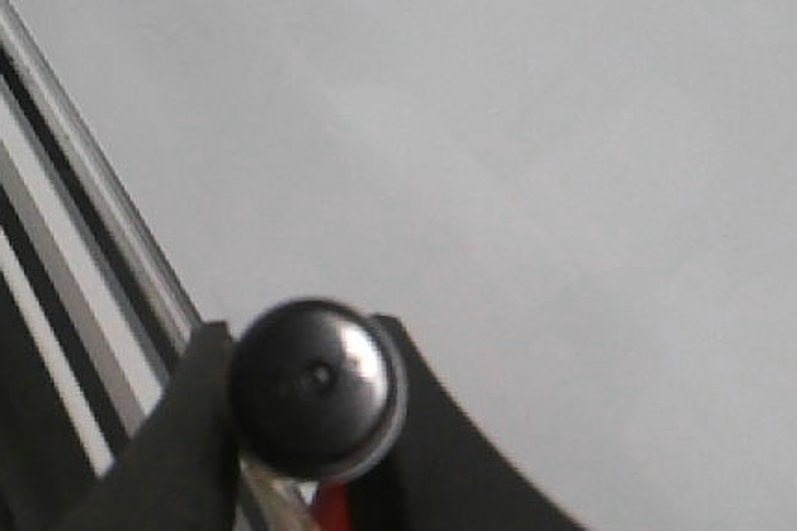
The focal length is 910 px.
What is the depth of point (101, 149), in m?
0.406
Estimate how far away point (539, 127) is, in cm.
24.8
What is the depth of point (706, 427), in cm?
22.0
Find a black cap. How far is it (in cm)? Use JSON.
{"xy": [318, 385], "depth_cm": 8.0}
